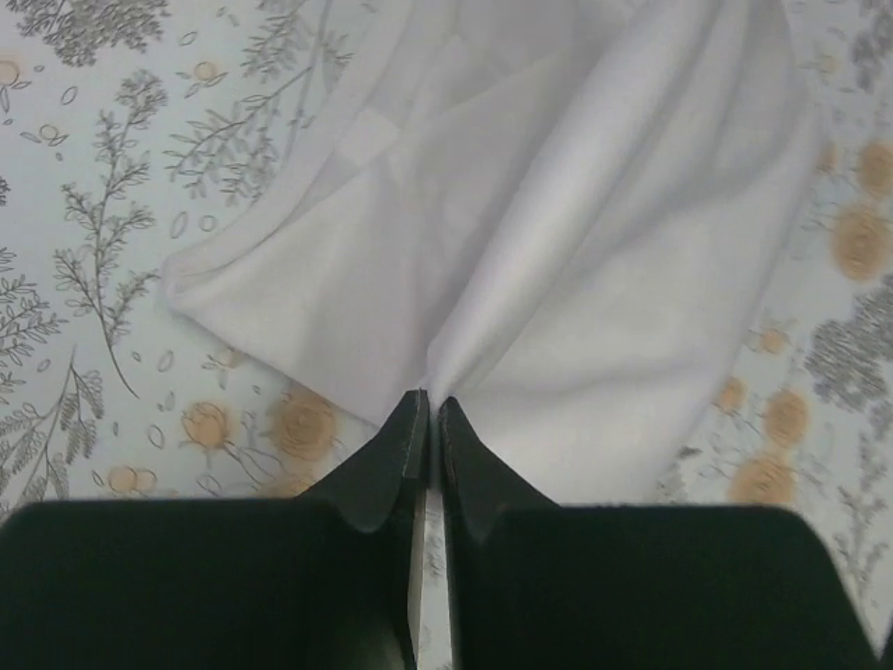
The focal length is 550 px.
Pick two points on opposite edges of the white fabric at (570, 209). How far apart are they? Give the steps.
True size ≈ 20.5 cm
Endpoints: (328, 104), (759, 291)
Size in the image = √((759 - 328)² + (291 - 104)²) = 470 px
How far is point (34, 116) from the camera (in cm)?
20.8
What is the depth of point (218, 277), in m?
0.219
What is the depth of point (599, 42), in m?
0.250
